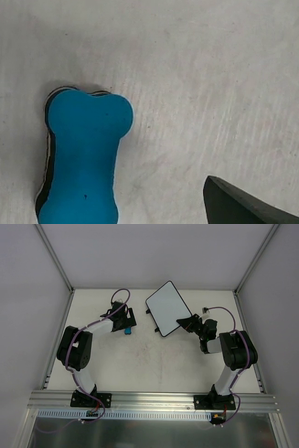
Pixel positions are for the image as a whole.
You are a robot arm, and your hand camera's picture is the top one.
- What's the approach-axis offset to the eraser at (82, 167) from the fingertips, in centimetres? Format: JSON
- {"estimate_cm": 1.4}
